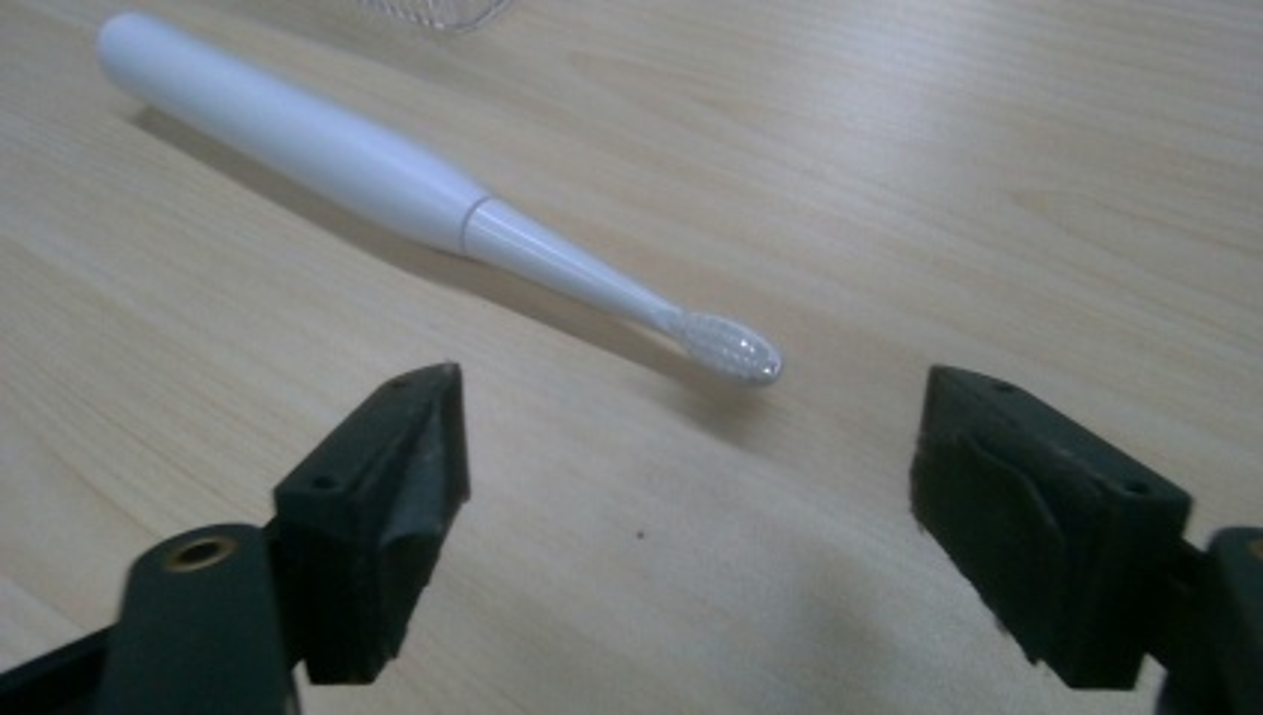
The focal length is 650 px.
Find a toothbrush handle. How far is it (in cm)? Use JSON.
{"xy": [287, 126], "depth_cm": 17.7}
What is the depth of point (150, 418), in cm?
15.1
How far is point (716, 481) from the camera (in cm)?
13.8
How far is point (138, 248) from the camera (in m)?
0.181
